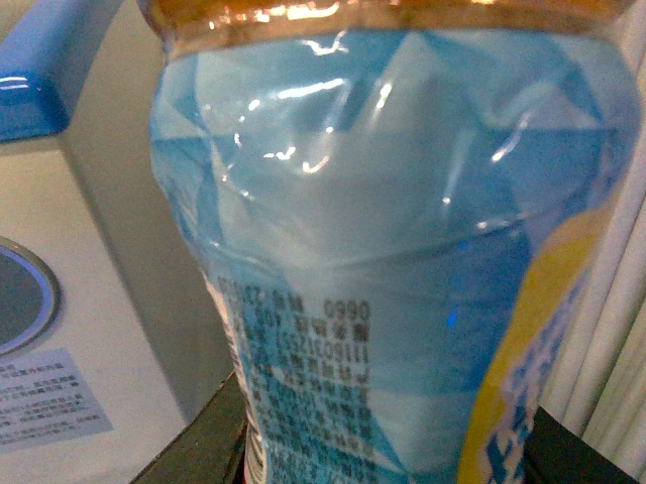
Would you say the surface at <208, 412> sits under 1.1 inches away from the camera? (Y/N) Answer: N
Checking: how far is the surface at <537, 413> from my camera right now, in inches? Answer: ~2.9 inches
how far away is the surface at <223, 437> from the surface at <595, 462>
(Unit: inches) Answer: ~2.3 inches
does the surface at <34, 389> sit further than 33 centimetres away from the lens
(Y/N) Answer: N
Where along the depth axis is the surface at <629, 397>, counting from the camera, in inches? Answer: ~14.0 inches
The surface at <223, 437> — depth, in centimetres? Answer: ~6.6 centimetres
